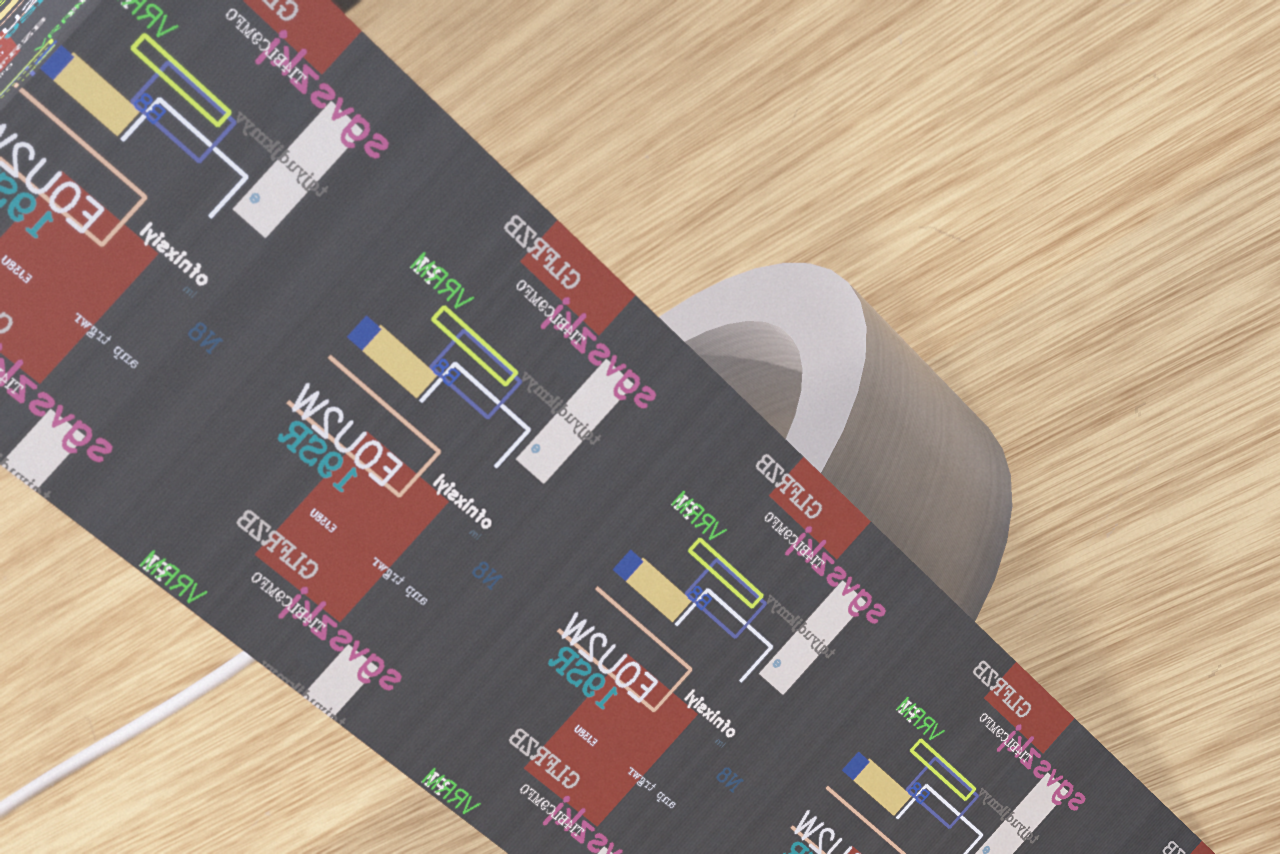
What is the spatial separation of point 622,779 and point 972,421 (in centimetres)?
16.9

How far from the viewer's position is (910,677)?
0.32m

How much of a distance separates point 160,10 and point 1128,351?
25.1cm

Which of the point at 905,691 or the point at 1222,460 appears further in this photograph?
the point at 1222,460

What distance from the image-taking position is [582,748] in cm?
30.9

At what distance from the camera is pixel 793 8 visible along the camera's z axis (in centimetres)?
68.6

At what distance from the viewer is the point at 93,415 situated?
10.70 inches

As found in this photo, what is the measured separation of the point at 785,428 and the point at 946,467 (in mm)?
67

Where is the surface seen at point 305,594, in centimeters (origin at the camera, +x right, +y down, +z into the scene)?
(-4.3, 2.1, 28.8)

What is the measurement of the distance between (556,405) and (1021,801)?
3.97 inches

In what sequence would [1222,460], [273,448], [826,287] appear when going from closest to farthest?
[273,448], [1222,460], [826,287]

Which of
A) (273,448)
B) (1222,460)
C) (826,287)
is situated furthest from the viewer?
(826,287)

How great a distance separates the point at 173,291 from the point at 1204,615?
0.20m

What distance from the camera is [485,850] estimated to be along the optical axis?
503 mm

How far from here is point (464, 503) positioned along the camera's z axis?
0.959ft

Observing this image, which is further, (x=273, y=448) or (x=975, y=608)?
(x=975, y=608)

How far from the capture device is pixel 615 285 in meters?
0.29

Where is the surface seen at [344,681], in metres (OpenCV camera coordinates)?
(-0.039, 0.033, 0.293)

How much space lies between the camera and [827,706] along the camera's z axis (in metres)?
0.32

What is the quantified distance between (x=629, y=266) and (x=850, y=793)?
33.9 centimetres

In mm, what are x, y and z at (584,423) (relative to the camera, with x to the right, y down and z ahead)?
(-7, 0, 295)

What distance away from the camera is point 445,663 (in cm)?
29.8
